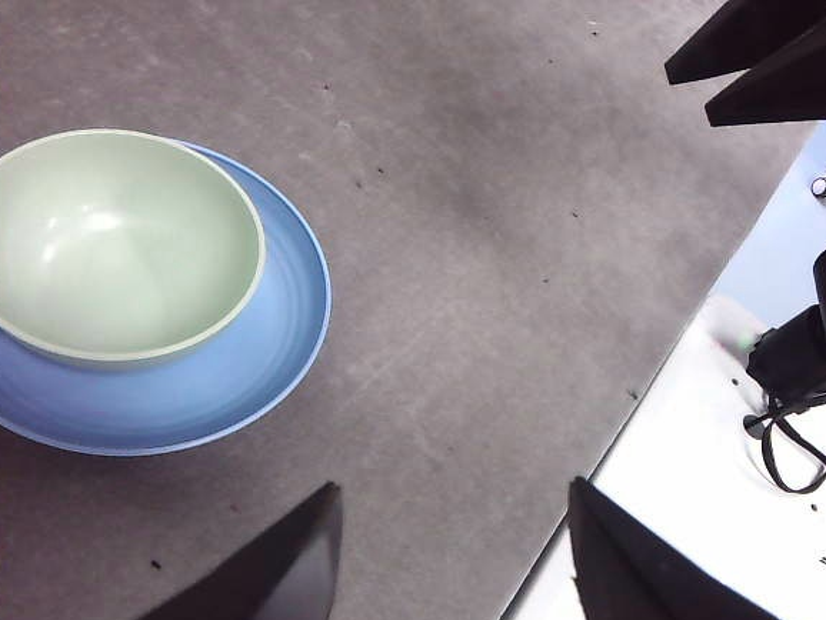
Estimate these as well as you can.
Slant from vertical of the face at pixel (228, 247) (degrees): 41
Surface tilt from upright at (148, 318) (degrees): 83
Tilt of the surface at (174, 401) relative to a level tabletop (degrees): 3
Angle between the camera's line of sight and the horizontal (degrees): 54
